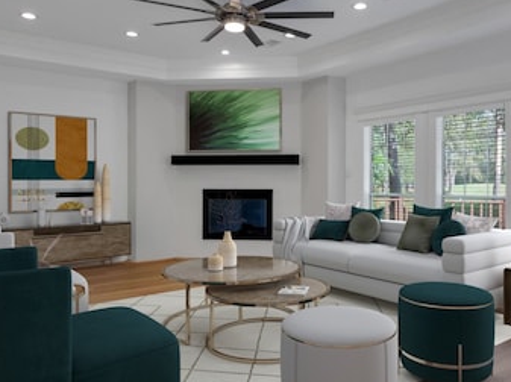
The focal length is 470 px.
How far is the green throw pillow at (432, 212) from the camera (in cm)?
471.1
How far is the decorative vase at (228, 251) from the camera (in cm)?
391.2
